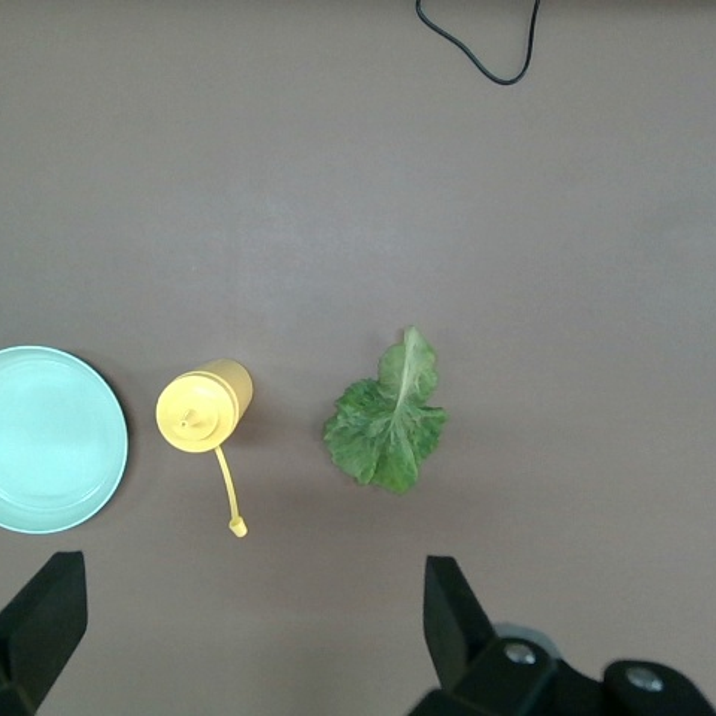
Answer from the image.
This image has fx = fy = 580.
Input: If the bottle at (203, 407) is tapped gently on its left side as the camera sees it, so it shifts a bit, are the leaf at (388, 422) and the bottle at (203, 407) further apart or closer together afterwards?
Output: closer together
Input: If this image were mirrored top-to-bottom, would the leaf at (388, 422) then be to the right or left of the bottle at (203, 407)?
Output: right
